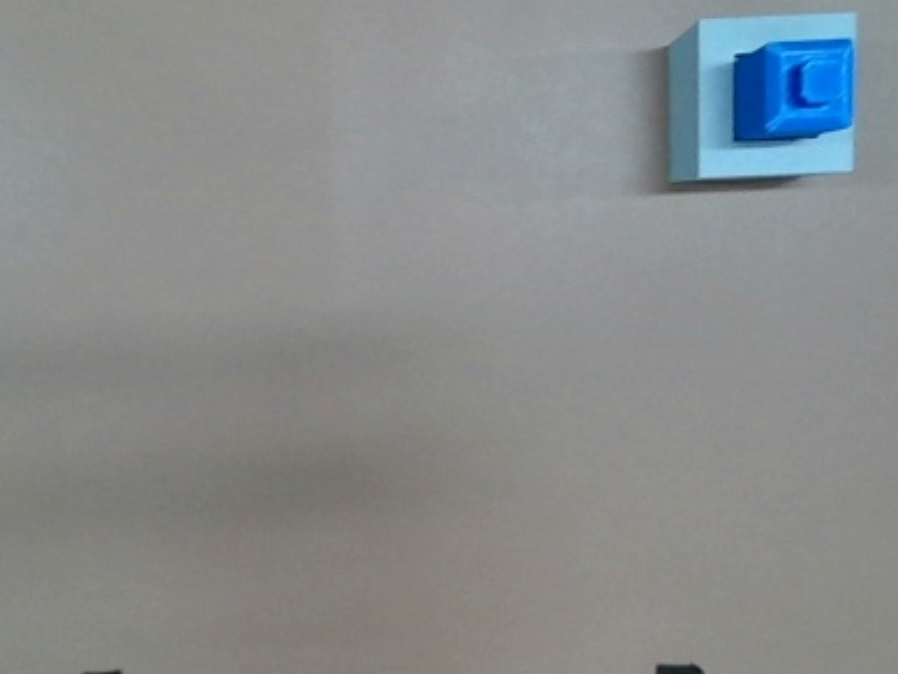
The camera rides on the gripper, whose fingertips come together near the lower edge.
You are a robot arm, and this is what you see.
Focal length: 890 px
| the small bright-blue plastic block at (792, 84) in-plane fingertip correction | 7.4 in to the right and 6.2 in up |
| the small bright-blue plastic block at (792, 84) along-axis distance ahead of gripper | 13.6 in |
